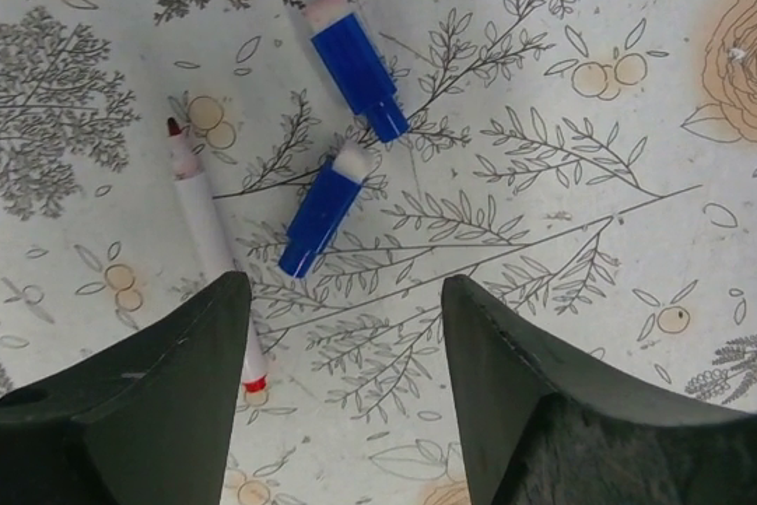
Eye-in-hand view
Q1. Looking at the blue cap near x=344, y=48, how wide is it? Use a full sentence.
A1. The real width of the blue cap near x=344, y=48 is roughly 12 mm.

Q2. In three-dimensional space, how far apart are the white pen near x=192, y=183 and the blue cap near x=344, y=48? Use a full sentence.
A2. Between the white pen near x=192, y=183 and the blue cap near x=344, y=48, the distance is 58 mm.

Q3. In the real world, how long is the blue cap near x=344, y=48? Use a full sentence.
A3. The longest side of the blue cap near x=344, y=48 is approximately 32 mm.

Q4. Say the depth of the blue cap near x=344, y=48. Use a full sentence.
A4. The blue cap near x=344, y=48 is at a depth of 151 mm.

